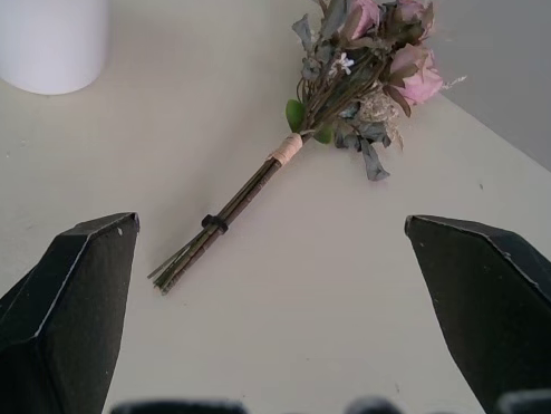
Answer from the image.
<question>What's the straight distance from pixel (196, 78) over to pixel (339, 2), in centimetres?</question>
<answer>Around 12.0 cm.</answer>
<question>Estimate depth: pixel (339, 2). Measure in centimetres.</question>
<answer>Depth: 31.8 cm.</answer>
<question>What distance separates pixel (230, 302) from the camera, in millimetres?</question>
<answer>Pixel (230, 302) sits about 272 mm away.</answer>
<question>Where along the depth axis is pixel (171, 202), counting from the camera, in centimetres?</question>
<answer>It's about 28.5 cm away.</answer>
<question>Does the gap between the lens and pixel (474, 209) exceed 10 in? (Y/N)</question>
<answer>Y.</answer>
